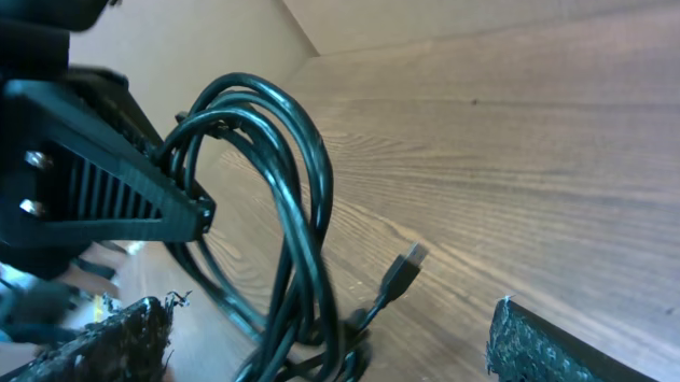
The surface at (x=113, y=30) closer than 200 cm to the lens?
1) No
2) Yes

2) Yes

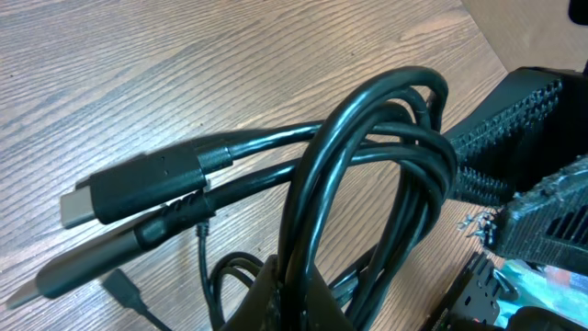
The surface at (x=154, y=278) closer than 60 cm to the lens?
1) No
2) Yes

2) Yes

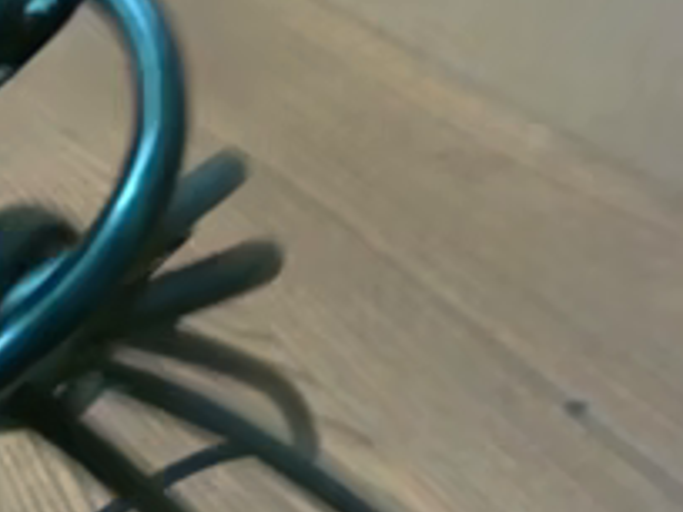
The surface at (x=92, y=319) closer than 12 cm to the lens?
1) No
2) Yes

2) Yes

